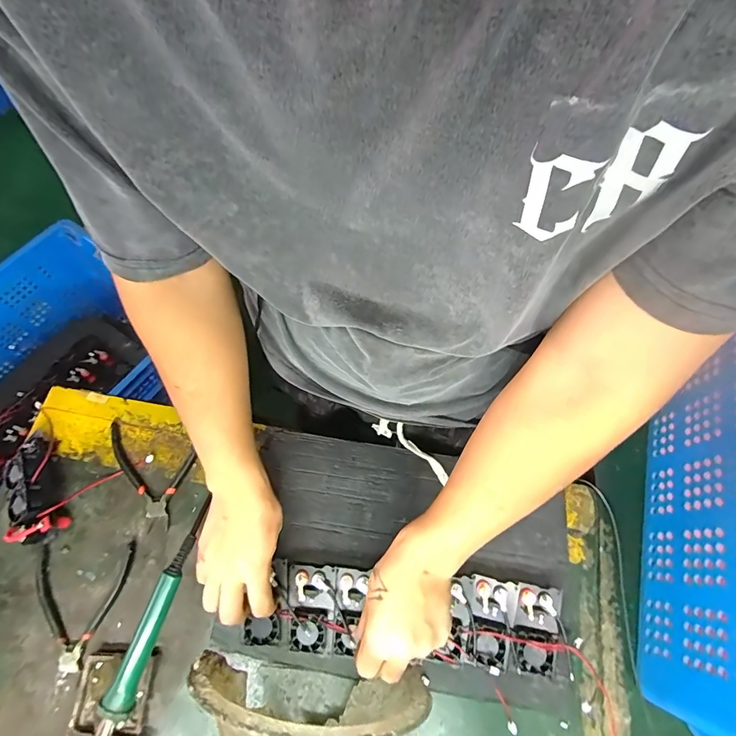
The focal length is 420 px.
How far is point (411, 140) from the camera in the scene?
0.697ft

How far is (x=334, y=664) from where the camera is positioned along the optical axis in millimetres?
468

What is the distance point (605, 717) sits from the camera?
45.2cm

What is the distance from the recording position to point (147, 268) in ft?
1.038

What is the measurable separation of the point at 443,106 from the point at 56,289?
1036 mm

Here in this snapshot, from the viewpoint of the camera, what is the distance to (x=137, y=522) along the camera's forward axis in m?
0.525

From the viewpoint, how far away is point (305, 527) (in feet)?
1.708

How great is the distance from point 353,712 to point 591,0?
56.9 centimetres

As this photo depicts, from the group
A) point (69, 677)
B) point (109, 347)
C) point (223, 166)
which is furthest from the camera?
point (109, 347)

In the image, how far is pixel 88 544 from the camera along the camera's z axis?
1.691ft

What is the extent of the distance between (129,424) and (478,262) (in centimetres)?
52.0

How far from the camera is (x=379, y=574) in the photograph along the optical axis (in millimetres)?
394

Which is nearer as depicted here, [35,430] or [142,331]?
[142,331]

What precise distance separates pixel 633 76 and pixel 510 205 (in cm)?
7.5

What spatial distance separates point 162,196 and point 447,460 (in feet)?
1.420

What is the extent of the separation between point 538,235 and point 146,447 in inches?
21.50

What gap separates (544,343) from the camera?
31.5 centimetres

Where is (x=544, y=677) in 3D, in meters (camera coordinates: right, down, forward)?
(0.192, 0.336, 0.457)

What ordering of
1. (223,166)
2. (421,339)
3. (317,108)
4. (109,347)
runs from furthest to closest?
(109,347), (421,339), (223,166), (317,108)

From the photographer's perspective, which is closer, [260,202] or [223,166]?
[223,166]

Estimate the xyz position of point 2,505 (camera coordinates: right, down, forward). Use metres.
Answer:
(-0.458, 0.173, 0.527)

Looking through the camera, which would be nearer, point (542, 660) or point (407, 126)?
point (407, 126)

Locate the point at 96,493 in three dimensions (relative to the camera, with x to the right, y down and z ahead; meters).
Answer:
(-0.348, 0.161, 0.539)
